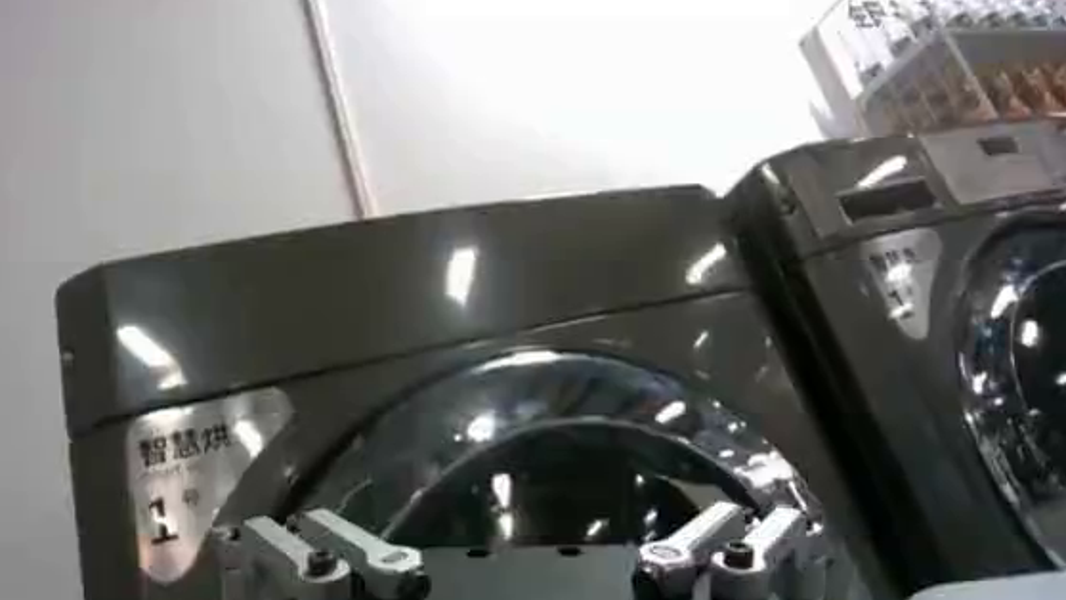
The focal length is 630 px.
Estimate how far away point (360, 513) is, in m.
0.457
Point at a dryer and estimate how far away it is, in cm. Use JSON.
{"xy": [304, 367], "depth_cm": 49.4}
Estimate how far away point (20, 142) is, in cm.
122.4
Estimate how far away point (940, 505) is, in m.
0.603
